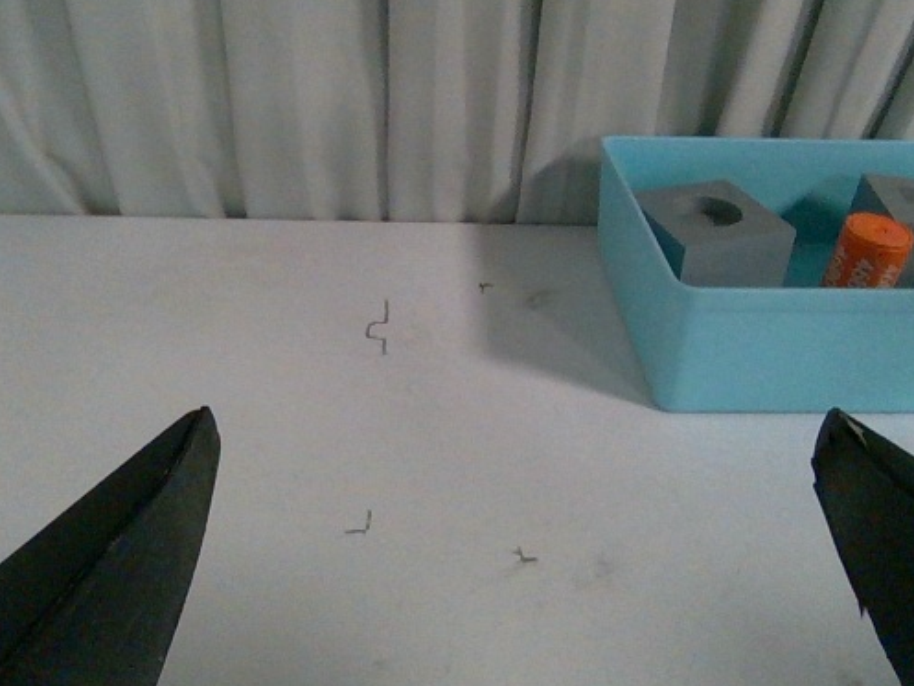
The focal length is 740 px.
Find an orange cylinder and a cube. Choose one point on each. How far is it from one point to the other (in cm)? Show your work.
Orange cylinder: at (874, 243), depth ≈ 48.8 cm
Cube: at (719, 238), depth ≈ 49.8 cm
Gap across the image ≈ 10.1 cm
Depth gap = 49.8 - 48.8 = 1.0 cm
Straight-line distance = √(gap across the image² + depth gap²) = √(10.1² + 1.0²) = 10.1 cm
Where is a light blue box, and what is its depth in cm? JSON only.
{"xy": [703, 363], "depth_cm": 45.5}
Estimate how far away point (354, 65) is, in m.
0.61
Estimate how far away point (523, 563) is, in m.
0.39
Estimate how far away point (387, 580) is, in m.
0.38
